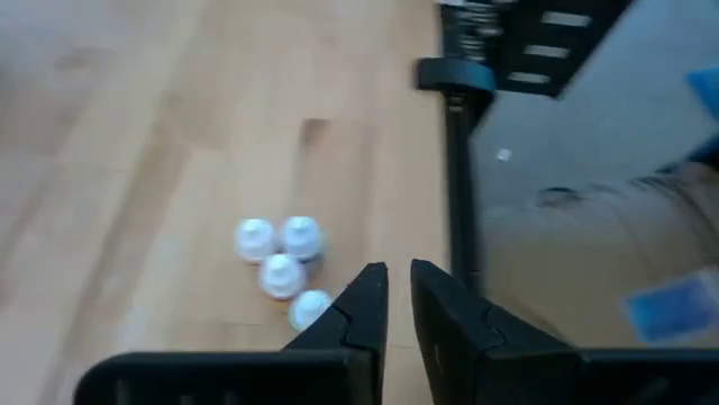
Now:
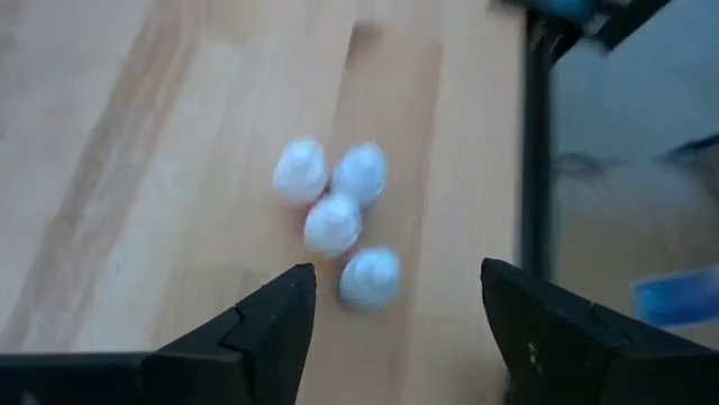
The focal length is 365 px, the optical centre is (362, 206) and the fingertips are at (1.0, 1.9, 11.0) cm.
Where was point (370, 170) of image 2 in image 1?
[301, 231]
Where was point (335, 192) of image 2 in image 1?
[285, 252]
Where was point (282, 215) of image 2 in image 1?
[249, 274]
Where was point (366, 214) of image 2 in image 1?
[310, 264]
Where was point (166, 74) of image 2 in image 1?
[163, 179]
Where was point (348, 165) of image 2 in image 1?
[287, 230]
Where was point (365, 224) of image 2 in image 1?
[311, 273]
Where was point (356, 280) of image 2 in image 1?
[296, 317]
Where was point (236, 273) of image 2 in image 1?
[216, 323]
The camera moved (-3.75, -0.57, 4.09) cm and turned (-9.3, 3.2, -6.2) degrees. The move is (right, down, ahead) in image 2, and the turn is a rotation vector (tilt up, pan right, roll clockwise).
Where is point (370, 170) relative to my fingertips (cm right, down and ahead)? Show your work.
In image 1: (301, 231)
Lens distortion: small
With the camera's turn undone = (301, 231) rotated by (9.3, -3.2, 6.2) degrees = (280, 164)
Disparity in x = 280 - 370 = -90 px
Pixels from centre = 280 - 362 = -82 px
Depth = (focal length * move right - pixels from centre * move ahead) / disparity = (365 * (-3.75) - (-82) * 4.09) / (-90) = (-1368.75 - (-335.38)) / (-90) = -1033.37 / (-90) = 11.5 cm
Right of the camera = (x - centre x) * depth / focal length = (370 - 362) * 11.5 / 365 = 0.3 cm
Down from the camera = (y - centre y) * depth / focal length = (170 - 206) * 11.5 / 365 = -1.1 cm
Offset = (right, down, depth) - fingertips = (0.3, -1.1, 11.5) - (1.0, 1.9, 11.0) = (-0.7, -3.0, 0.5) cm
Is that point where the fingertips would close? no
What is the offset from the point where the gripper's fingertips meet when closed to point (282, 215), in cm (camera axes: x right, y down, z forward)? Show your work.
In image 1: (249, 274)
Lens distortion: small
With the camera's turn undone = (249, 274) rotated by (9.3, -3.2, 6.2) degrees = (224, 201)
Disparity in x = 224 - 282 = -58 px
Pixels from centre = 224 - 362 = -138 px
Depth = (focal length * move right - pixels from centre * move ahead) / disparity = (365 * (-3.75) - (-138) * 4.09) / (-58) = (-1368.75 - (-564.42)) / (-58) = -804.33 / (-58) = 13.9 cm
Right of the camera = (x - centre x) * depth / focal length = (282 - 362) * 13.9 / 365 = -3.0 cm
Down from the camera = (y - centre y) * depth / focal length = (215 - 206) * 13.9 / 365 = 0.3 cm
Offset = (right, down, depth) - fingertips = (-3.0, 0.3, 13.9) - (1.0, 1.9, 11.0) = (-4.0, -1.6, 2.9) cm
Is that point where the fingertips would close? no
